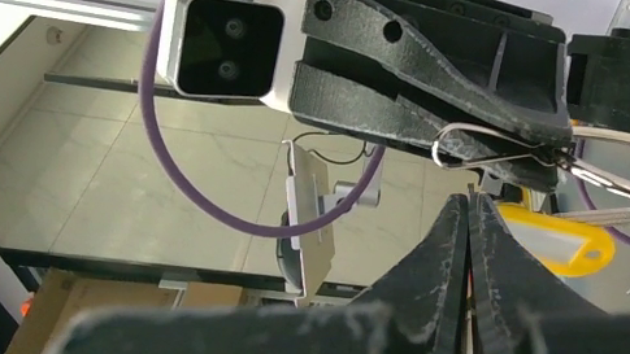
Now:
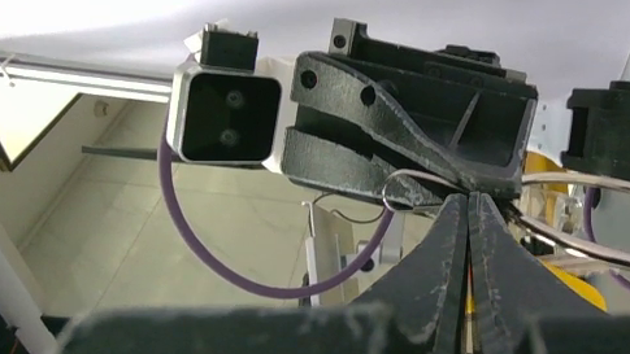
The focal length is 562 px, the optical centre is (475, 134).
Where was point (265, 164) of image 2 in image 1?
[264, 100]
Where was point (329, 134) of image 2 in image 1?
[343, 70]
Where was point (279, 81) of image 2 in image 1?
[283, 10]
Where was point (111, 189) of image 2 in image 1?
[67, 121]
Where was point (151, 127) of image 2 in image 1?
[107, 57]
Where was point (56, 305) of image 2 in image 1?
[12, 237]
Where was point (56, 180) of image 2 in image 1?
[7, 110]
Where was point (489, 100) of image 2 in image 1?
[515, 42]
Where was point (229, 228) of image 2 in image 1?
[193, 165]
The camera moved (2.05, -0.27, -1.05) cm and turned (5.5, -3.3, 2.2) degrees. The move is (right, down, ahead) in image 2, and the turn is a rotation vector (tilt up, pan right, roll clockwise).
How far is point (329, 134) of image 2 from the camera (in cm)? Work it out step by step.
In image 1: (343, 70)
Lens distortion: small
Corrected for the turn = (343, 70) rotated by (-5.5, 3.3, -2.2) degrees = (376, 129)
Disparity in x = 376 − 329 = 47 px
Pixels from centre = 376 − 475 = -99 px
Depth = (focal length × move right − pixels from centre × move ahead) / disparity = (562 × 2.05 − (-99) × (-1.05)) / 47 = (1152.1 − 103.95) / 47 = 1048.15 / 47 = 22.3 cm
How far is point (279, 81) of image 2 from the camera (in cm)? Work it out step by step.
In image 1: (283, 10)
Lens distortion: small
Corrected for the turn = (283, 10) rotated by (-5.5, 3.3, -2.2) degrees = (318, 74)
Disparity in x = 318 − 279 = 39 px
Pixels from centre = 318 − 475 = -157 px
Depth = (focal length × move right − pixels from centre × move ahead) / disparity = (562 × 2.05 − (-157) × (-1.05)) / 39 = (1152.1 − 164.85) / 39 = 987.25 / 39 = 25.3 cm
